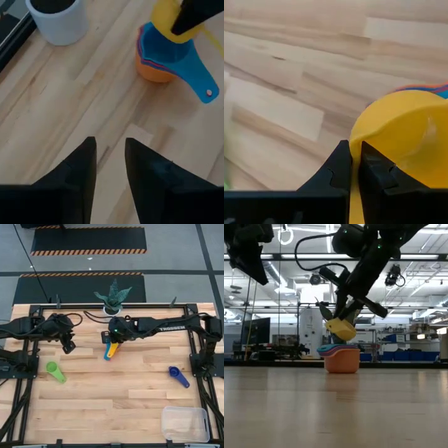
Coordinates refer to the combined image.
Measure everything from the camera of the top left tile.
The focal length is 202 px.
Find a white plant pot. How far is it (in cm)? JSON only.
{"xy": [56, 18], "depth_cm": 31.2}
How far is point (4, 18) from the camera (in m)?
1.488
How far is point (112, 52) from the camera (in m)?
0.363
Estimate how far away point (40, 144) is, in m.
0.326
